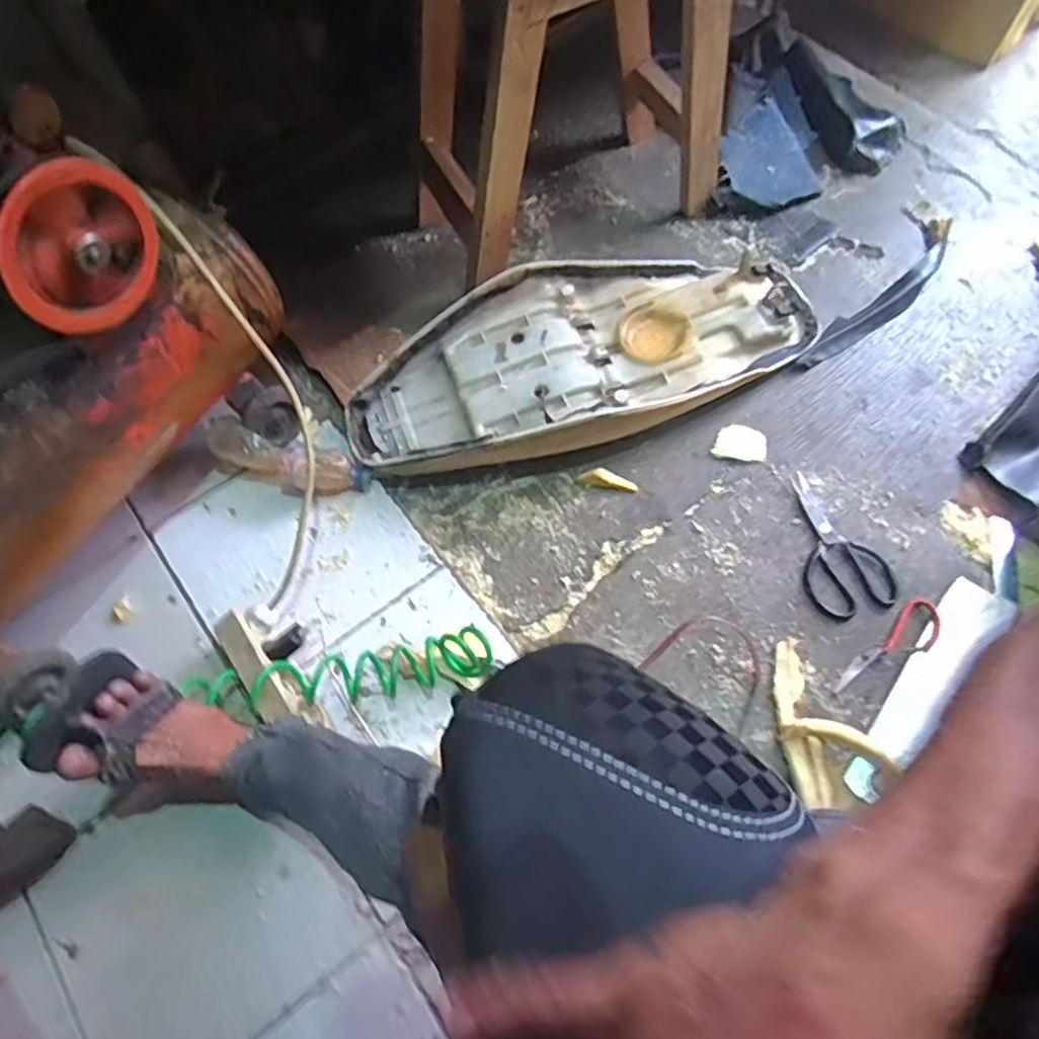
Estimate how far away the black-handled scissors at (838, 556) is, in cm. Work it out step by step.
Opposite edges: (791, 484), (898, 596)
Real span across the line of sight: about 20.5 cm
Apparent span = sqrt((898 - 791)^2 + (596 - 484)^2) = 155 px
Focal length: about 660 px
Depth = focal length * real span / apparent span = 660 * 20.5 / 155 = 87.3 cm
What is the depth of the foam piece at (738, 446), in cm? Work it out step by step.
Opposite edges: (715, 440), (767, 448)
Real span across the line of sight: about 7.5 cm
Apparent span = sqrt((767 - 715)^2 + (448 - 440)^2) = 53 px
Depth = focal length * real span / apparent span = 660 * 7.5 / 53 = 93.4 cm
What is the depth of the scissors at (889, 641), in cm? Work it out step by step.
Opposite edges: (925, 597), (836, 694)
Real span across the line of sight: about 15.9 cm
Apparent span = sqrt((925 - 836)^2 + (694 - 597)^2) = 132 px
Depth = focal length * real span / apparent span = 660 * 15.9 / 132 = 79.5 cm
